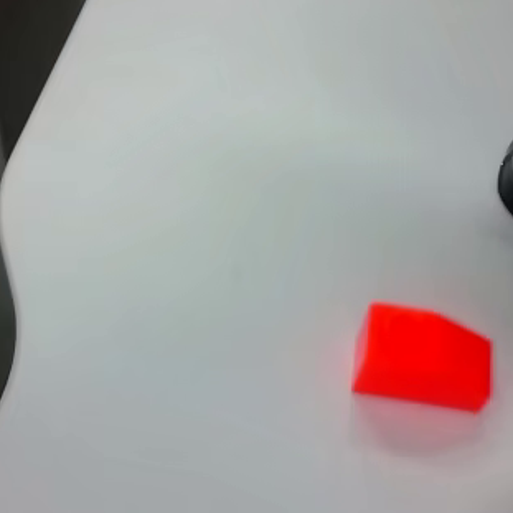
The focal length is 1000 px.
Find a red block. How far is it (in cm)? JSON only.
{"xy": [423, 355], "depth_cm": 23.1}
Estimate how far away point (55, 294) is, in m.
0.25
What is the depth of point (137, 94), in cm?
28.2
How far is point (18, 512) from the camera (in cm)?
22.3
